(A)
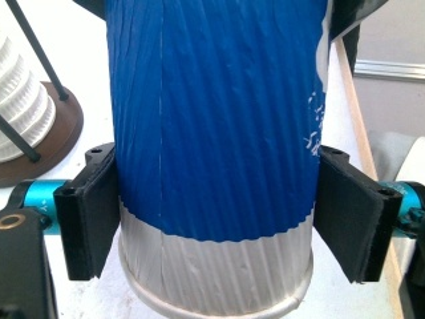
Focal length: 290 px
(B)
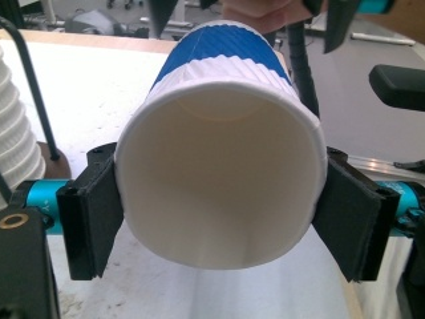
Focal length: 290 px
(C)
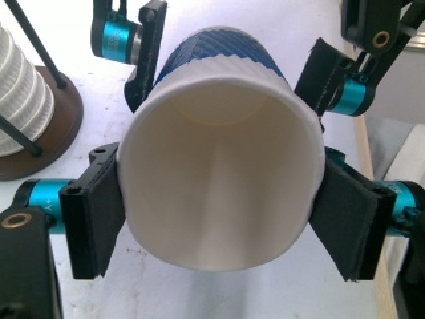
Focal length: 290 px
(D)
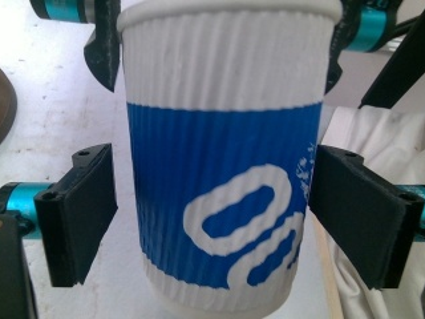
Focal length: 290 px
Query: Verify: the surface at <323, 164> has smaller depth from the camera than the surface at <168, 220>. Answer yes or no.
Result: no
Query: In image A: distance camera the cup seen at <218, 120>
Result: roughly 0.063 m
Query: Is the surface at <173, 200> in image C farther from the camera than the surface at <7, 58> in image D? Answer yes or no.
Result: no
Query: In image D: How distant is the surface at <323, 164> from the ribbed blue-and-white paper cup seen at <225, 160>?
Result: roughly 0.046 m
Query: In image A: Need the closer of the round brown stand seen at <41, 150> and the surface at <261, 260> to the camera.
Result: the surface at <261, 260>
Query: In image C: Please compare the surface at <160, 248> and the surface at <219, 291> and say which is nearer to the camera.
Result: the surface at <160, 248>
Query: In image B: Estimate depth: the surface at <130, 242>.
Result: roughly 0.208 m
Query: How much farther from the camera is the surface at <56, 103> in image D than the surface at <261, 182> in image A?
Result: 0.142 m
